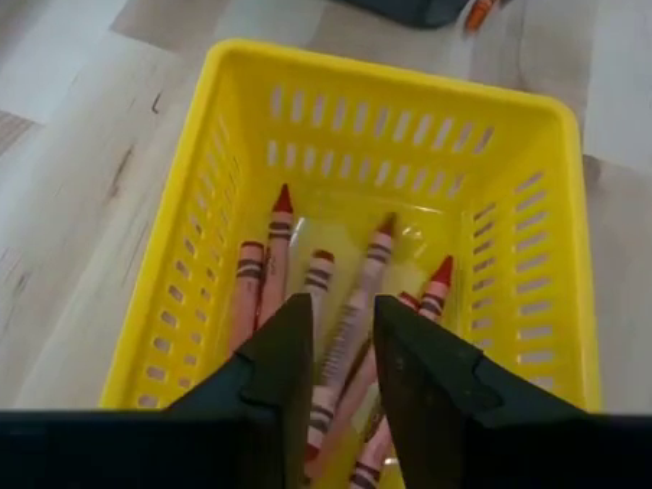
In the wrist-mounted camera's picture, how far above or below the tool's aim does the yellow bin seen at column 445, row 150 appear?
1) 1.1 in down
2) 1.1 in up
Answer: 2)
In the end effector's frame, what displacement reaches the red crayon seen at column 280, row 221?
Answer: 0.7 in to the left; 0.1 in up; 2.6 in forward
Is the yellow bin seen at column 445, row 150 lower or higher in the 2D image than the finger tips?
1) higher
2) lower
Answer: 1)
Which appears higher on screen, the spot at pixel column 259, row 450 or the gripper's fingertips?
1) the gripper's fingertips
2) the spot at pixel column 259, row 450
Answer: 1)
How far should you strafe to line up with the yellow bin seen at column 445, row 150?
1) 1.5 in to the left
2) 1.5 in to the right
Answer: 2)
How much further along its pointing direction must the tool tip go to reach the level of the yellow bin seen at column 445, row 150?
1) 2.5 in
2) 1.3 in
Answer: 1)
